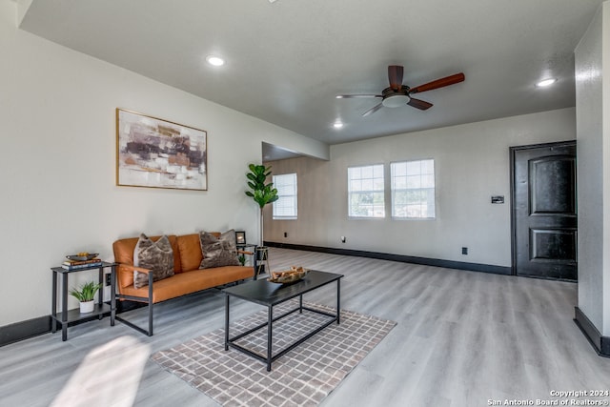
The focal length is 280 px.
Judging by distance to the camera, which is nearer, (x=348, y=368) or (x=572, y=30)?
(x=348, y=368)

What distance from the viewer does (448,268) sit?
17.8 ft

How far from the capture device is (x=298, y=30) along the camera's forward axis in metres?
2.50

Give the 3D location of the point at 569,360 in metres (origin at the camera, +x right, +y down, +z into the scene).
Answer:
(2.04, 1.21, 2.14)

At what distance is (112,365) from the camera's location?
6.86 ft

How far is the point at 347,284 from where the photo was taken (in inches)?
168

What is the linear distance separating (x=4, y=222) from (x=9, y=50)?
5.00 ft

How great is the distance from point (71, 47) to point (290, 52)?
220cm

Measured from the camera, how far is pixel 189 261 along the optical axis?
350 centimetres

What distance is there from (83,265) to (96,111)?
163 cm

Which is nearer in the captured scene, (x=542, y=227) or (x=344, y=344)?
(x=344, y=344)

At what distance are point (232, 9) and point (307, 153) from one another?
13.6 ft

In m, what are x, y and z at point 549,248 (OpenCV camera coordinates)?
(4.06, 0.74, 4.61)

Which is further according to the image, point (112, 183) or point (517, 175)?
point (517, 175)

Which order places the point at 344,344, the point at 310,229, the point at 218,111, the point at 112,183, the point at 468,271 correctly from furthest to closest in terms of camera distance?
the point at 310,229 > the point at 468,271 > the point at 218,111 > the point at 112,183 > the point at 344,344

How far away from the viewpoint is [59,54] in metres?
2.76

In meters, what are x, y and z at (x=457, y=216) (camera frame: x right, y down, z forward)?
(2.97, 0.26, 5.41)

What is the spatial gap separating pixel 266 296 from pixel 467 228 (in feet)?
15.2

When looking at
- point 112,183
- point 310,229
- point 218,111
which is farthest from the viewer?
point 310,229

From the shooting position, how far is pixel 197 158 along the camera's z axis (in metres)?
3.97

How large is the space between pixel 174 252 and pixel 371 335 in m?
2.48

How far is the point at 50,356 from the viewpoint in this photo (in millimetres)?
2225

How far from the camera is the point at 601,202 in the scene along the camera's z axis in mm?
2232
